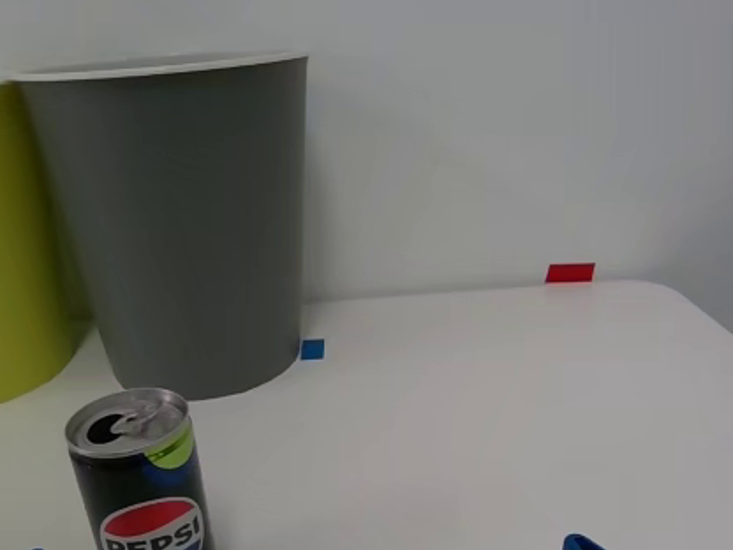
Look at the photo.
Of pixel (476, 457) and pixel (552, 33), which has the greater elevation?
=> pixel (552, 33)
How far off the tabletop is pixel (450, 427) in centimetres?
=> 0.0 centimeters
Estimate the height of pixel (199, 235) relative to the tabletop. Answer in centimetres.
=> 12.6 centimeters
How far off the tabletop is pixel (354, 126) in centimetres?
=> 16.0 centimeters
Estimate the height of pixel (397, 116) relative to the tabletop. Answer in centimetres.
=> 16.6 centimeters
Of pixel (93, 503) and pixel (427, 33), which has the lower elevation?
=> pixel (93, 503)
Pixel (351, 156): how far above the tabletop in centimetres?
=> 13.5 centimeters
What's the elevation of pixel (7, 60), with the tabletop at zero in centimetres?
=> 23.8 centimeters
